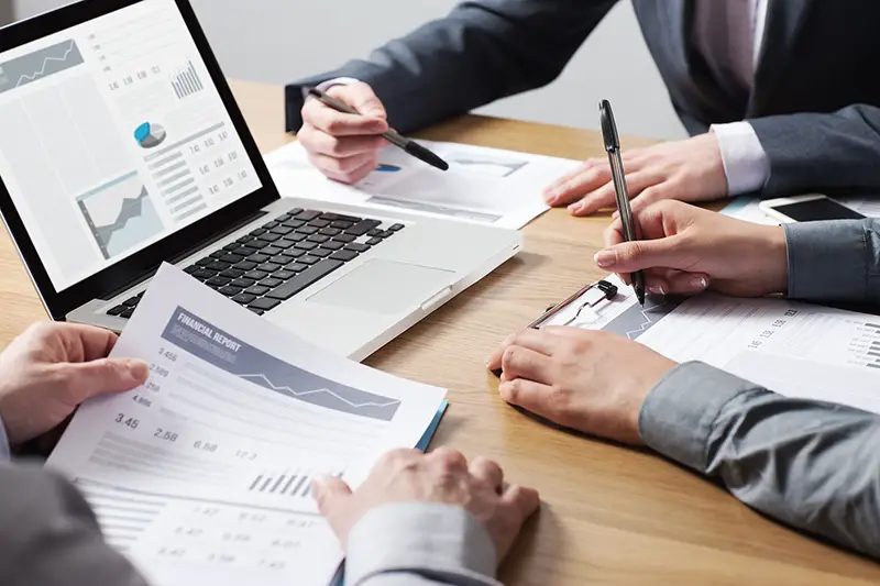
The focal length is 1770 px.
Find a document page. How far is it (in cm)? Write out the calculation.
Location: (433, 187)
Endpoints: (273, 176), (570, 169)
Span in the image = sqrt((570 - 273)^2 + (176 - 169)^2) = 297 px
Physical span: about 25.7 cm
Depth = focal length * physical span / span in the image = 1770 * 25.7 / 297 = 153.2 cm
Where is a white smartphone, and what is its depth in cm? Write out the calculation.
Location: (807, 209)
Endpoints: (759, 207), (864, 216)
Span in the image = sqrt((864 - 759)^2 + (216 - 207)^2) = 105 px
Physical span: about 8.6 cm
Depth = focal length * physical span / span in the image = 1770 * 8.6 / 105 = 145.0 cm
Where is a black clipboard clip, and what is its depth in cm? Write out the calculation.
Location: (589, 301)
Endpoints: (492, 371), (611, 283)
Span in the image = sqrt((611 - 492)^2 + (371 - 283)^2) = 148 px
Physical span: about 10.9 cm
Depth = focal length * physical span / span in the image = 1770 * 10.9 / 148 = 130.4 cm
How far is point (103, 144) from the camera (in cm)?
130.9
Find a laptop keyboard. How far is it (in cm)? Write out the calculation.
Location: (283, 258)
Endpoints: (109, 313), (402, 225)
Span in the image = sqrt((402 - 109)^2 + (313 - 225)^2) = 306 px
Physical span: about 23.1 cm
Depth = focal length * physical span / span in the image = 1770 * 23.1 / 306 = 133.6 cm
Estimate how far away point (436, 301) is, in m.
1.29
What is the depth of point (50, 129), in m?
1.28
